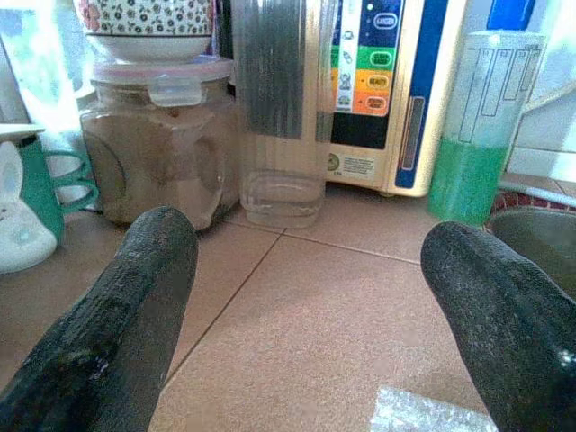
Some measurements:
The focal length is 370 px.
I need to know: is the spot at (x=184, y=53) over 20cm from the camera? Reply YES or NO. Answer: YES
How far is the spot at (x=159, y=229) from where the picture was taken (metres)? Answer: 0.087m
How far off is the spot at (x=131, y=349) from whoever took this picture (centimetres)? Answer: 6.2cm
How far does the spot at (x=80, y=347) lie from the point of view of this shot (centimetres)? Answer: 5.5cm
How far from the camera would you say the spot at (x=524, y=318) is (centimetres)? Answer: 6.5cm
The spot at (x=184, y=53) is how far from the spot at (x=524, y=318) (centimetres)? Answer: 28.6cm
